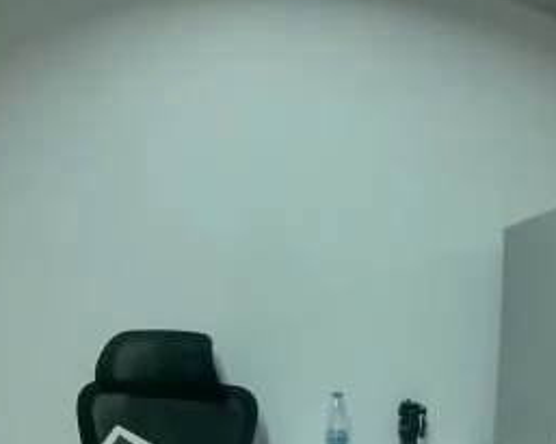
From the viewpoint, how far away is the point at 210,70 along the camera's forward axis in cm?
126.4

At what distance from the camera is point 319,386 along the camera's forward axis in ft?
2.850

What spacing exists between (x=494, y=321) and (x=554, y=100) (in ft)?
3.213

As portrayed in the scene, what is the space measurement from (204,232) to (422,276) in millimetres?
673

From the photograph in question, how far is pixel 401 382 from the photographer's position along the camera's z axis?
0.825 m

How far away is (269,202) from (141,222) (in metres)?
0.410

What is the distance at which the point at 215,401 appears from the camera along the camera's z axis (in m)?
0.839

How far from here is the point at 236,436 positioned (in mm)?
779

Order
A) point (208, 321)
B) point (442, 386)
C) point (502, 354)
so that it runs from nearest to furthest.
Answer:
1. point (502, 354)
2. point (442, 386)
3. point (208, 321)

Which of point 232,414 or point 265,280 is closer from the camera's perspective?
point 232,414

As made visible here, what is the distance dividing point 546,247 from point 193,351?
0.954 meters

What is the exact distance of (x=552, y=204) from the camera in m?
0.920

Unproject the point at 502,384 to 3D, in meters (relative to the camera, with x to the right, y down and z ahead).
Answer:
(0.592, 0.420, 0.662)

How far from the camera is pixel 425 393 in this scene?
799 mm

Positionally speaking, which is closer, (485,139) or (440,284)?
(440,284)

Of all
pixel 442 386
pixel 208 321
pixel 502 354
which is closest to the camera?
pixel 502 354

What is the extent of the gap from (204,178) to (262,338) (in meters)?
0.528

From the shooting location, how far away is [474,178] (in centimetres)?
99.1

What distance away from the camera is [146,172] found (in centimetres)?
117.7

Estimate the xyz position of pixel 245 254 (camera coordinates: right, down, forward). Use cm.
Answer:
(-9.6, 9.3, 102.9)

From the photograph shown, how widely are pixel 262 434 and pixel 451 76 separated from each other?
4.510ft

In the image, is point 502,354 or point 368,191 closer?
point 502,354

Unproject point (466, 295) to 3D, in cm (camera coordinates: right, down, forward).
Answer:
(56.0, 20.0, 87.0)
